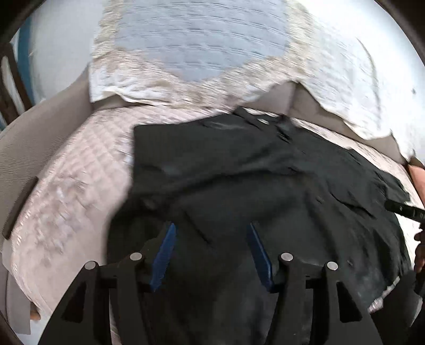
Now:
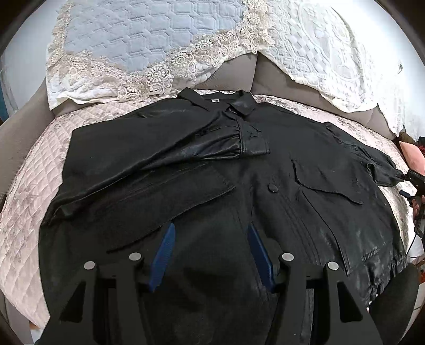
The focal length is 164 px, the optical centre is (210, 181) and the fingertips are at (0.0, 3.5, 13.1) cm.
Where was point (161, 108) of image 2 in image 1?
[222, 121]
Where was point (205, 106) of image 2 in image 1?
[259, 126]
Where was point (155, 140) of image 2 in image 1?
[226, 150]
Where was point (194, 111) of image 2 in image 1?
[251, 129]
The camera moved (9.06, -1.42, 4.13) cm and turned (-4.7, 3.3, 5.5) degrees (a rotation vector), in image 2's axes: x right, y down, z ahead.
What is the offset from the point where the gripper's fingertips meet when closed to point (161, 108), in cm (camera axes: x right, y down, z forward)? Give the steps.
In image 1: (222, 121)
Lens distortion: too large to triangulate
Estimated depth: about 29.5 cm
Right of the camera: about -9.7 cm
Down from the camera: about -14.8 cm
From the fingertips = (right, down, depth) - fingertips = (-9.7, -14.8, 29.5) - (0.0, 3.5, 13.1) = (-9.7, -18.3, 16.4) cm
If I closed now, would that point be between the fingertips? no
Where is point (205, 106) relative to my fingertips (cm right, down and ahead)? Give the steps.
In image 1: (259, 126)
Lens distortion: too large to triangulate
Estimated depth: about 31.5 cm
Right of the camera: about -1.1 cm
Down from the camera: about -15.7 cm
From the fingertips = (right, down, depth) - fingertips = (-1.1, -15.7, 31.5) - (0.0, 3.5, 13.1) = (-1.1, -19.2, 18.4) cm
If I closed now, would that point be between the fingertips? no
